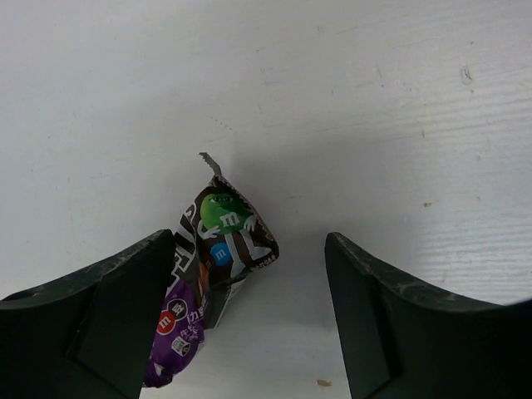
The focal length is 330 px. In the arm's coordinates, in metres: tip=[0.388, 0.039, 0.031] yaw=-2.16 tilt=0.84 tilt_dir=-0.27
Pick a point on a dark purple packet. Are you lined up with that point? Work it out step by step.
Dark purple packet: pixel (224, 233)
Where the gripper would land if it went straight down: (247, 239)
Error right in the picture ≈ -0.004 m
Error up in the picture ≈ 0.006 m
Picture right, in the arm's axes = (cos(yaw), sin(yaw)) = (cos(-2.16), sin(-2.16)) = (-0.556, -0.831)
Picture up, in the arm's axes = (-sin(yaw), cos(yaw)) = (0.831, -0.556)
Move = error right × picture right + error up × picture up = -0.004 × (-0.556, -0.831) + 0.006 × (0.831, -0.556) = (0.007, 0.000) m
New position = tip + move = (0.388, 0.039) + (0.007, 0.000) = (0.395, 0.039) m
Distance to move = √(0.007² + 0.000²) = 0.007 m
Lined up (within 0.02 m)? 0.007 < 0.02, so yes
